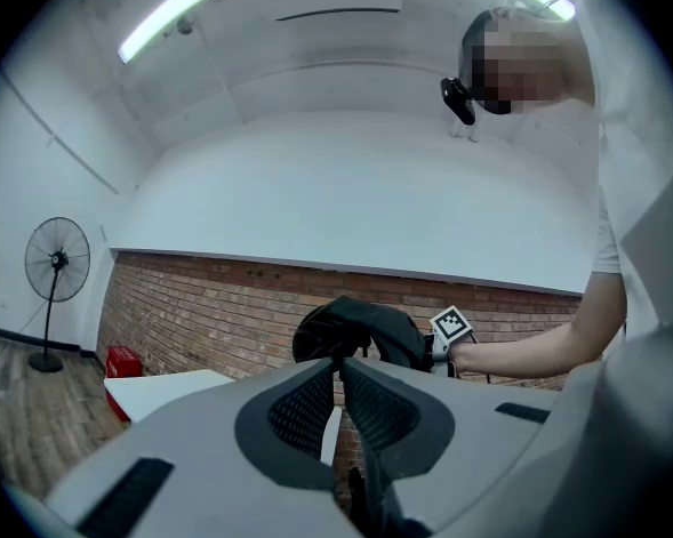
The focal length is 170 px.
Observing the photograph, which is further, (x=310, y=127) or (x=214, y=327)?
(x=310, y=127)

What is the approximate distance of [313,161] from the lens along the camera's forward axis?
110.0 centimetres

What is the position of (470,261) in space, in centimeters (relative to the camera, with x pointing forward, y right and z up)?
(77.9, 70.3, 4.7)

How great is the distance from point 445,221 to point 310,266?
79.0cm

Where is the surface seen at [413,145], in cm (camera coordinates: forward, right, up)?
(110.4, 58.4, 94.8)

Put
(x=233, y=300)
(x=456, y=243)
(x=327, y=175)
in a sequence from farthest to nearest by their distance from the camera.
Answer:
(x=327, y=175), (x=233, y=300), (x=456, y=243)

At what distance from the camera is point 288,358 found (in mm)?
790

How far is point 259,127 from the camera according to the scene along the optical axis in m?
1.395

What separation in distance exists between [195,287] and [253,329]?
0.566 metres

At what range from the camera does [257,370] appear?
0.771 meters

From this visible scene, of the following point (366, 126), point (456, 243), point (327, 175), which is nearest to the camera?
point (456, 243)

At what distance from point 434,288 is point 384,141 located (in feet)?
3.725

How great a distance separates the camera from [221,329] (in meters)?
0.870

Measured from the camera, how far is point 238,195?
1.063 m

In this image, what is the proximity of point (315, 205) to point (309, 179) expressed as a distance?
226mm

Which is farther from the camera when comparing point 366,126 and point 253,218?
point 366,126

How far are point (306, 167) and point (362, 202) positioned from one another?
1.640 ft

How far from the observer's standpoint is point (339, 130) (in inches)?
48.10

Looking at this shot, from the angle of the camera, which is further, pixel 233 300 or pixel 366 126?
pixel 366 126

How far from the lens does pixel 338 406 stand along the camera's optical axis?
0.710 metres

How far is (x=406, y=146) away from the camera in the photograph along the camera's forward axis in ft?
3.612

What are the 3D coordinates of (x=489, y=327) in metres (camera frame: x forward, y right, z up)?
(0.743, 0.852, -0.315)

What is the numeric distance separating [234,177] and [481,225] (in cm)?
173.7
